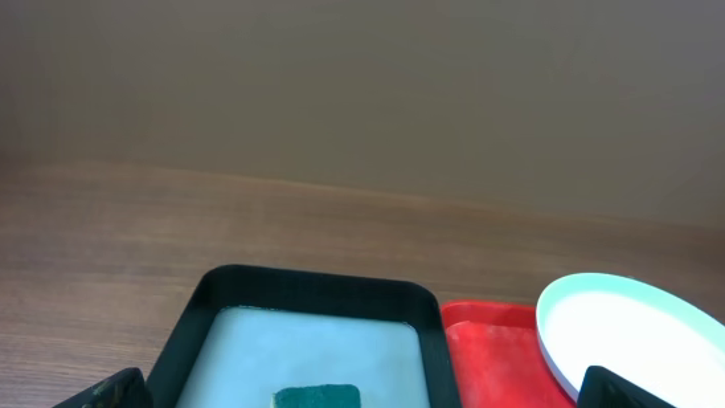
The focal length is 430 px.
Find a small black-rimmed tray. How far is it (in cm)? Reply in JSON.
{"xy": [281, 329], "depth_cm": 34.7}
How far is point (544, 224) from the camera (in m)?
0.591
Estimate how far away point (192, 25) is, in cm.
50.7
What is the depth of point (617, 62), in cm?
52.9
